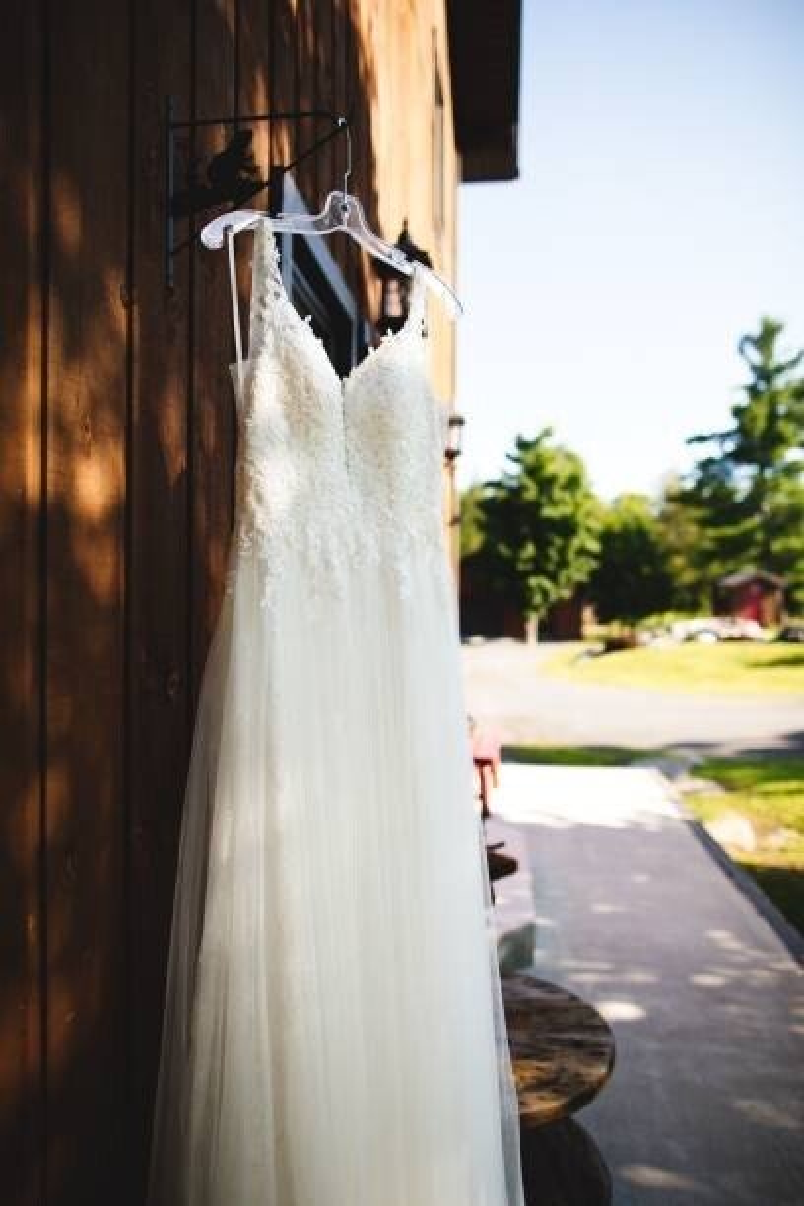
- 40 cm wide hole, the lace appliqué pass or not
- Yep
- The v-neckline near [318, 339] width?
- 24 cm
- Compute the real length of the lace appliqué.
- 55 cm
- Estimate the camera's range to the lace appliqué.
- 167 cm
